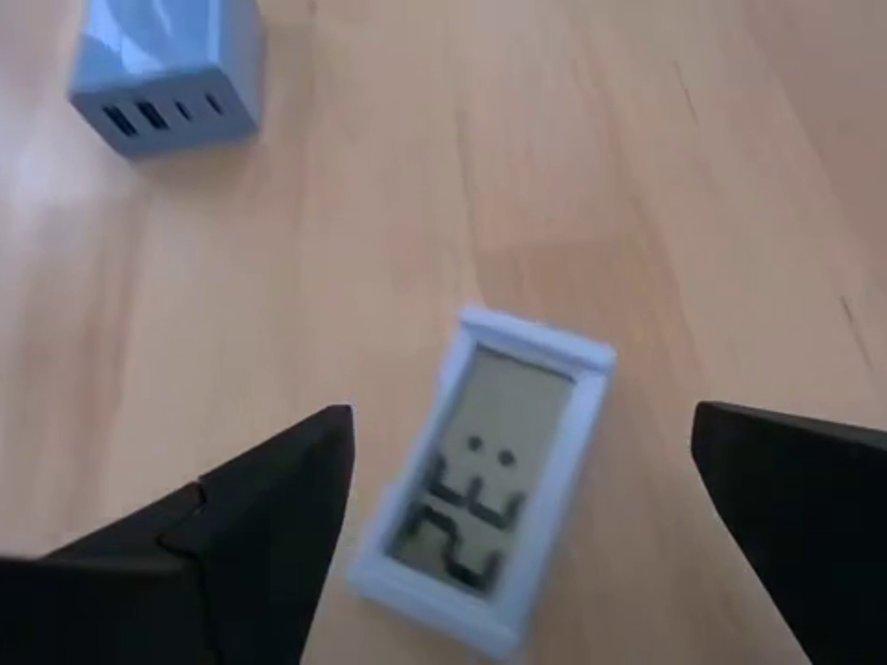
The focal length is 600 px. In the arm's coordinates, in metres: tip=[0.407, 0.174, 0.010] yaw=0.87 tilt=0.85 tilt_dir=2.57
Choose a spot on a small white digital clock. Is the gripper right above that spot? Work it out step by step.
Small white digital clock: at (477, 483)
Where the gripper would land: (536, 450)
Offset right in the picture ~ -0.012 m
Offset up in the picture ~ -0.006 m
Picture right, in the arm's axes = (cos(yaw), sin(yaw)) = (cos(0.87), sin(0.87)) = (0.645, 0.764)
Picture up, in the arm's axes = (-sin(yaw), cos(yaw)) = (-0.764, 0.645)
Move = offset right * picture right + offset up * picture up = -0.012 * (0.645, 0.764) + (-0.006) * (-0.764, 0.645) = (-0.003, -0.013) m
Goal = tip + move = (0.407, 0.174) + (-0.003, -0.013) = (0.404, 0.161) m
Distance to move = sqrt((-0.003)**2 + (-0.013)**2) = 0.013 m
Lined up (within 0.02 m)? 0.013 < 0.02, so yes
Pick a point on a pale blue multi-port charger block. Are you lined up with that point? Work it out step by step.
Pale blue multi-port charger block: at (165, 74)
Where the gripper would land: (536, 450)
Offset right in the picture ~ -0.096 m
Offset up in the picture ~ 0.102 m
Picture right, in the arm's axes = (cos(yaw), sin(yaw)) = (cos(0.87), sin(0.87)) = (0.645, 0.764)
Picture up, in the arm's axes = (-sin(yaw), cos(yaw)) = (-0.764, 0.645)
Move = offset right * picture right + offset up * picture up = -0.096 * (0.645, 0.764) + 0.102 * (-0.764, 0.645) = (-0.140, -0.008) m
Goal = tip + move = (0.407, 0.174) + (-0.140, -0.008) = (0.267, 0.166) m
Distance to move = sqrt((-0.140)**2 + (-0.008)**2) = 0.140 m
Lined up (within 0.02 m)? 0.140 >= 0.02, so no
